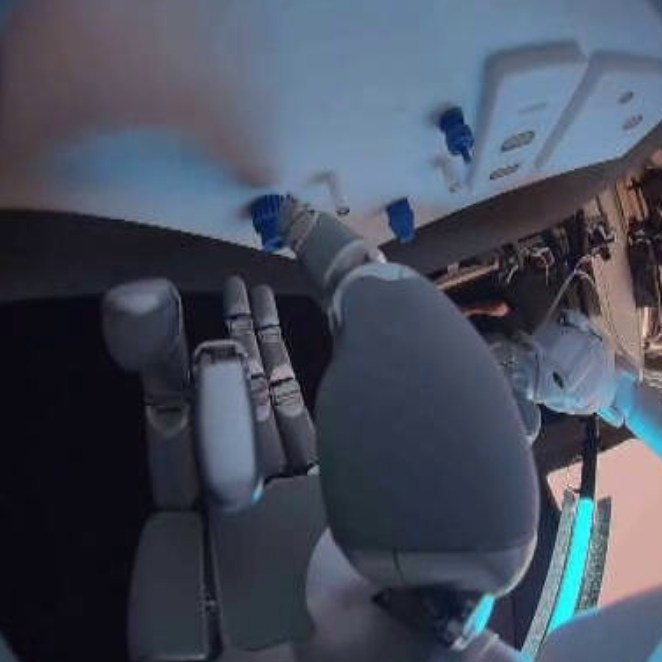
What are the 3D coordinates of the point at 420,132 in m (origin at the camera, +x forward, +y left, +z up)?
(0.101, -0.046, 0.083)

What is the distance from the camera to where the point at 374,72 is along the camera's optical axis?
0.066 meters

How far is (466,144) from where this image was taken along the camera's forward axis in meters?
0.093

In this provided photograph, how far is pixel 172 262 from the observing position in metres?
0.146

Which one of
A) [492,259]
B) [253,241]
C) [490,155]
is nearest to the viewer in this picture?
[490,155]

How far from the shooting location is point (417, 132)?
0.101 meters

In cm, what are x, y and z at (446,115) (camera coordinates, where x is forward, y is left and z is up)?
(9.1, -5.8, 8.6)

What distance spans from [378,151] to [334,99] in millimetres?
44

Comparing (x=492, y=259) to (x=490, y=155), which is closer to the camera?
(x=490, y=155)

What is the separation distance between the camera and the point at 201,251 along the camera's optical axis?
149 mm

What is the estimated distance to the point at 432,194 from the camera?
170mm

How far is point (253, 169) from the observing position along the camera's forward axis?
0.315 feet

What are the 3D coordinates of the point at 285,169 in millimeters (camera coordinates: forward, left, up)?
(104, 22, 63)

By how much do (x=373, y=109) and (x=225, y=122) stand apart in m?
0.060

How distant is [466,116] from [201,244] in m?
0.171

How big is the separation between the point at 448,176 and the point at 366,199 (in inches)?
2.28

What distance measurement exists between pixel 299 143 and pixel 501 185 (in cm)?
18.1

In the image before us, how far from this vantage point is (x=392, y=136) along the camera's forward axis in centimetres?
10.1

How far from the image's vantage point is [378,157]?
11.5cm

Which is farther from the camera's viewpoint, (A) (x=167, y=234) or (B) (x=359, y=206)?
(B) (x=359, y=206)

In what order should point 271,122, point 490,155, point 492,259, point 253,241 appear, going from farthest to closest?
point 492,259
point 253,241
point 490,155
point 271,122

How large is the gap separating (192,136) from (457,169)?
16.2 centimetres

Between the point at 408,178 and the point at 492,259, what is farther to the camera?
the point at 492,259
